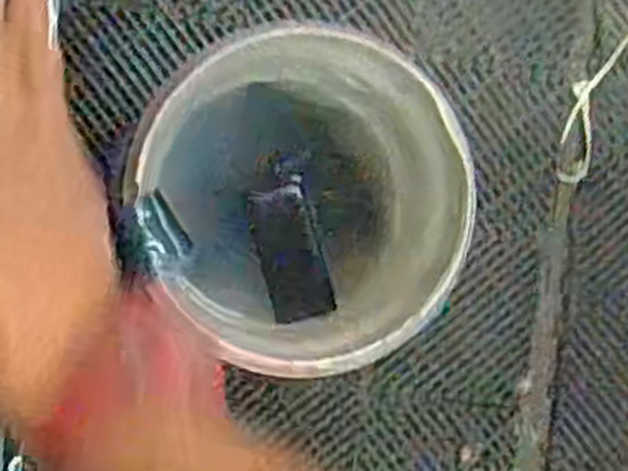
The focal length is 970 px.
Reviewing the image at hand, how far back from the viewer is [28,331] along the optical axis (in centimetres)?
34.7

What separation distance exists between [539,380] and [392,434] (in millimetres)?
192

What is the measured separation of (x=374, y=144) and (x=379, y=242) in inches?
3.93

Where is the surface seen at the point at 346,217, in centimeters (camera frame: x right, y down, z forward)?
(3.4, -1.8, 100.1)

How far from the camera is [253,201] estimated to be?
1.026 m

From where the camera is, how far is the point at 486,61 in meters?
1.138

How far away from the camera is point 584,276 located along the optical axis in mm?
1177

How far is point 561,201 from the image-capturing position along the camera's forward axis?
1.172 m

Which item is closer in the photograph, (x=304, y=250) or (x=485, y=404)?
(x=304, y=250)

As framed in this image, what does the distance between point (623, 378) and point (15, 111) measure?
0.976 m

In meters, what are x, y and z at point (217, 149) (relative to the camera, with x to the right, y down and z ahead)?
(-0.103, -0.092, 1.029)

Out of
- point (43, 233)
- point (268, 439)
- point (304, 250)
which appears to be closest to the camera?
point (43, 233)

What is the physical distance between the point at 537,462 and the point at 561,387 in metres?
0.096

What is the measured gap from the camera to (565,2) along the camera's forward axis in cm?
115.5

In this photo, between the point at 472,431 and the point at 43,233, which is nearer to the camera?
the point at 43,233

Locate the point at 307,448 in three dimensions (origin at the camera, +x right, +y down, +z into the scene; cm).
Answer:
(-0.8, 25.1, 112.9)

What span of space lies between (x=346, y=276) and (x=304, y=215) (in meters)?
0.078

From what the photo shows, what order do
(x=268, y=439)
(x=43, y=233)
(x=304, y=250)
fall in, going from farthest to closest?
(x=268, y=439) → (x=304, y=250) → (x=43, y=233)

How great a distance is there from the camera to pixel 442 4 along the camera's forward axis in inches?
44.40

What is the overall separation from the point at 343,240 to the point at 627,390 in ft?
1.427

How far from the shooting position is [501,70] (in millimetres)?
1141

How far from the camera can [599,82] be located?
1170 millimetres
